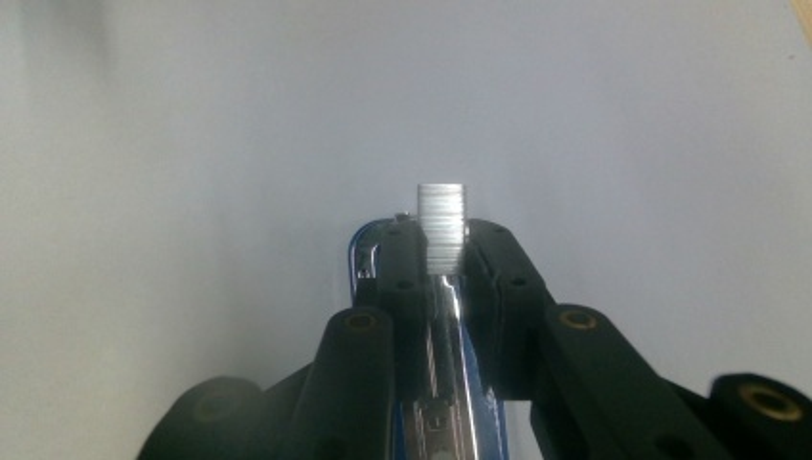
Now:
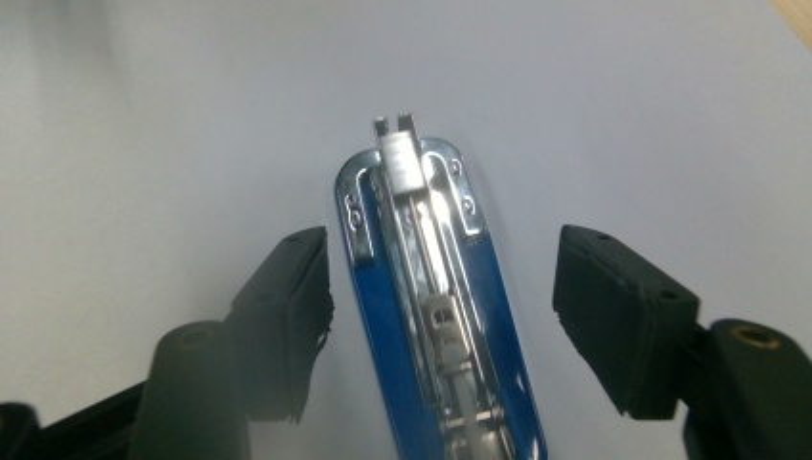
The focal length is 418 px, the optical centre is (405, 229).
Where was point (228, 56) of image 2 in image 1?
[251, 77]
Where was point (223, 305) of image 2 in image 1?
[231, 352]
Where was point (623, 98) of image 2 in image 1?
[653, 183]
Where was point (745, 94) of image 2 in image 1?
[779, 196]
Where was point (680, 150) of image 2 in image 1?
[699, 250]
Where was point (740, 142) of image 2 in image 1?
[761, 250]
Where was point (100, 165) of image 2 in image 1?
[116, 186]
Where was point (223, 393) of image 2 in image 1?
on the gripper
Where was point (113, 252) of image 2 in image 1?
[128, 282]
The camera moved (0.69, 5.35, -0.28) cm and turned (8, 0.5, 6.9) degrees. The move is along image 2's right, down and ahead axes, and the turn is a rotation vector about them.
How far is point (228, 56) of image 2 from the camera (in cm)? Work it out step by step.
In image 1: (251, 77)
Lens distortion: small
Corrected for the turn = (251, 77) rotated by (-8, -0.5, -6.9) degrees = (239, 159)
Parallax in y = 159 − 56 = 103 px
Pixels from centre = 159 − 229 = -70 px
Depth = (focal length × move down − pixels from centre × move ahead) / parallax = (418 × 5.35 − (-70) × (-0.28)) / 103 = (2236.3 − 19.6) / 103 = 2216.7 / 103 = 21.5 cm
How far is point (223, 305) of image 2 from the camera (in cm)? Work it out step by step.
In image 1: (231, 352)
Lens distortion: small
Corrected for the turn = (231, 352) rotated by (-8, -0.5, -6.9) degrees = (237, 441)
Parallax in y = 441 − 305 = 136 px
Pixels from centre = 441 − 229 = 212 px
Depth = (focal length × move down − pixels from centre × move ahead) / parallax = (418 × 5.35 − 212 × (-0.28)) / 136 = (2236.3 − (-59.36)) / 136 = 2295.66 / 136 = 16.9 cm
